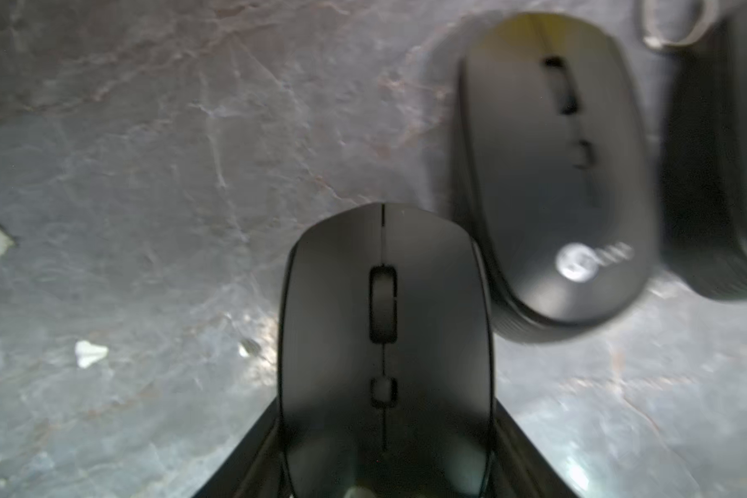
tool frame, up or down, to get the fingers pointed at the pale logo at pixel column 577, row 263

up

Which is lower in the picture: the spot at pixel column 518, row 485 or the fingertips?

the spot at pixel column 518, row 485

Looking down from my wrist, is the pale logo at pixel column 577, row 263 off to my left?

no

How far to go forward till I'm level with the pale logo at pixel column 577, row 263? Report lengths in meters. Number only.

0.006

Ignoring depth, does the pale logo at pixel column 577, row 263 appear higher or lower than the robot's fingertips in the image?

higher

